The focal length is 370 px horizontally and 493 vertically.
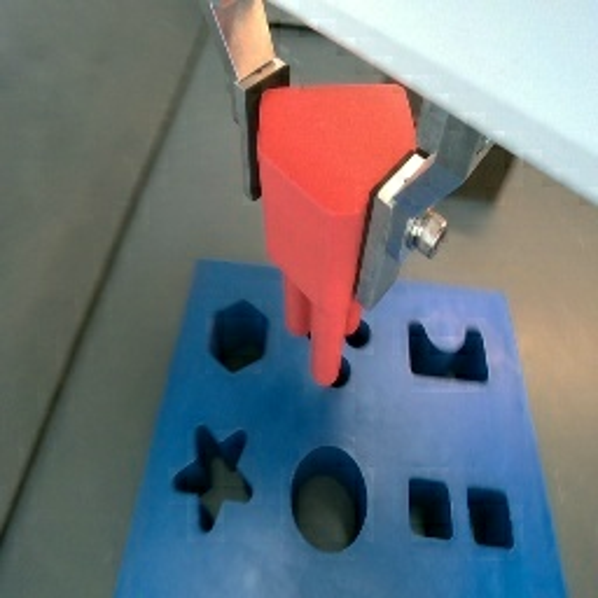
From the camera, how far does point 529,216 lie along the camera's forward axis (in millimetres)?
359

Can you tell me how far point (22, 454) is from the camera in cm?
25.6

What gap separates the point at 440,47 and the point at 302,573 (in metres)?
0.19

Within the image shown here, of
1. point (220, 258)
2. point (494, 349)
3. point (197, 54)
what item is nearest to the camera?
point (494, 349)

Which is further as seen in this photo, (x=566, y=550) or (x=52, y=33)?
(x=52, y=33)

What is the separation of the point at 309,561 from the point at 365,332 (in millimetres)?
117

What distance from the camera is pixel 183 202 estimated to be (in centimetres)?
37.3

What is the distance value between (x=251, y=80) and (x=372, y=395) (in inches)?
6.14

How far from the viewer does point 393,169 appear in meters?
0.12

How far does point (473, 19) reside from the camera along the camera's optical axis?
65 millimetres

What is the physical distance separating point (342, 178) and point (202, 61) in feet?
1.46

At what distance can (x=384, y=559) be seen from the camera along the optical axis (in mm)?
190

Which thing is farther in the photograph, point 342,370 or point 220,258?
point 220,258

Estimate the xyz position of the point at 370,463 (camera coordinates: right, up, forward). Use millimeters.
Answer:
(45, -71, 212)

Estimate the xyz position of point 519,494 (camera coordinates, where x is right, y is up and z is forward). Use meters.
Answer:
(0.128, -0.081, 0.204)

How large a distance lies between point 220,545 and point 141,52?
421 millimetres

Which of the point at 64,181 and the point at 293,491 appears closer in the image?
the point at 293,491

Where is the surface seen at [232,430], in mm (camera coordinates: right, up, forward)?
(-36, -59, 220)

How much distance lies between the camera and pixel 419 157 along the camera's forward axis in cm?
11.3

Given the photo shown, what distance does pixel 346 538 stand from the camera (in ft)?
0.78

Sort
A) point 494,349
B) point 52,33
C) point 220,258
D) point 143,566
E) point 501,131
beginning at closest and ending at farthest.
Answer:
point 501,131 → point 143,566 → point 494,349 → point 220,258 → point 52,33

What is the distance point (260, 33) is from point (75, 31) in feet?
1.37

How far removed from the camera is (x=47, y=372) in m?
0.28
